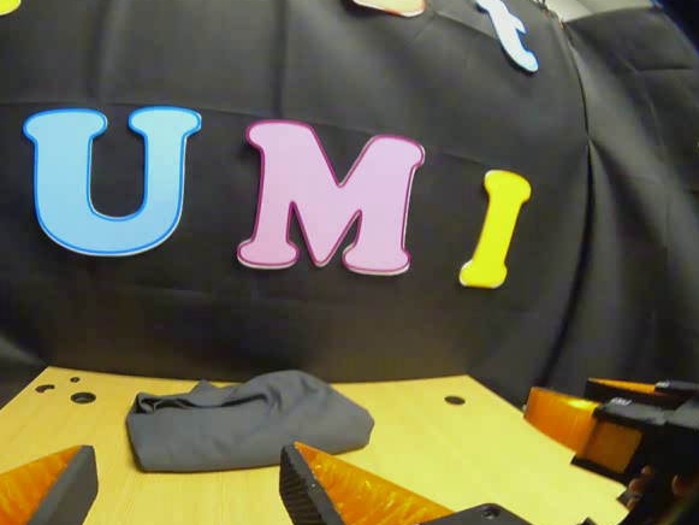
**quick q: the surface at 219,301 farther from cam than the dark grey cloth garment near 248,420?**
Yep.

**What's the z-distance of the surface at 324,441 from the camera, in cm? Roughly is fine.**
60cm.

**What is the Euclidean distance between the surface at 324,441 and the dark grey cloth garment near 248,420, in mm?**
143mm.

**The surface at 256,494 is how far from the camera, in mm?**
454mm.

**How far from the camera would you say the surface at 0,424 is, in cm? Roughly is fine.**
41cm.

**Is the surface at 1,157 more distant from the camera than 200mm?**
Yep.

